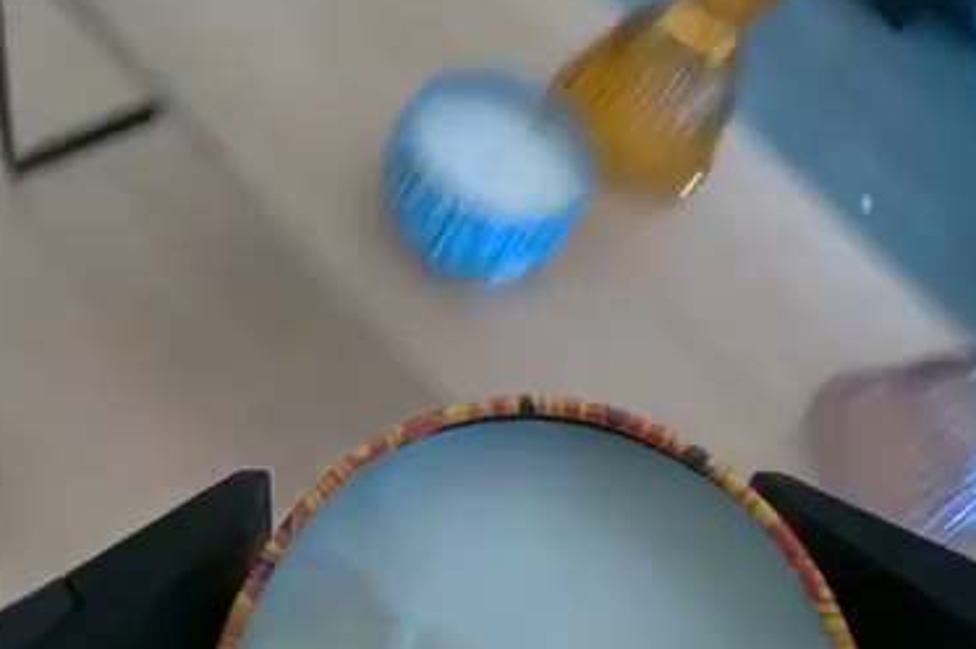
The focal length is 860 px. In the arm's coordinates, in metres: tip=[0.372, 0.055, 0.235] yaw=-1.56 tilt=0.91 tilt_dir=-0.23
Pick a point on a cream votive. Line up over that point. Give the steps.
Cream votive: at (527, 605)
Where the gripper would land: (522, 514)
Error right in the image ≈ -0.009 m
Error up in the image ≈ -0.018 m
Image right, in the arm's axes = (cos(yaw), sin(yaw)) = (cos(-1.56), sin(-1.56)) = (0.011, -1.000)
Image up, in the arm's axes = (-sin(yaw), cos(yaw)) = (1.000, 0.011)
Move = error right * image right + error up * image up = -0.009 * (0.011, -1.000) + (-0.018) * (1.000, 0.011) = (-0.018, 0.009) m
Target = tip + move = (0.372, 0.055) + (-0.018, 0.009) = (0.354, 0.064) m
Distance to move = sqrt((-0.018)^2 + 0.009^2) = 0.02012 m
Lined up before the move (within 0.02 m)? 0.02012 >= 0.02, so no
